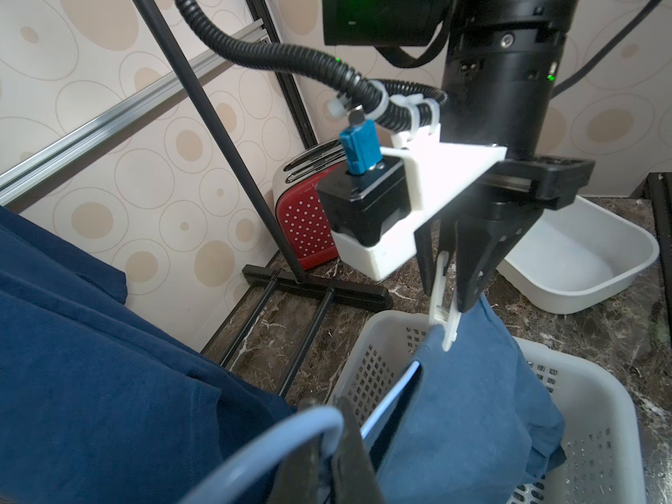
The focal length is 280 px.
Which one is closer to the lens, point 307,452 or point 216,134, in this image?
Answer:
point 307,452
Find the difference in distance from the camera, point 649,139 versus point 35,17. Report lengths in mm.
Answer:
133 mm
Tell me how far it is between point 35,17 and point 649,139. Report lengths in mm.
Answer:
981 mm
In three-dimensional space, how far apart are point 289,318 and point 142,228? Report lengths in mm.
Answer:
334 mm
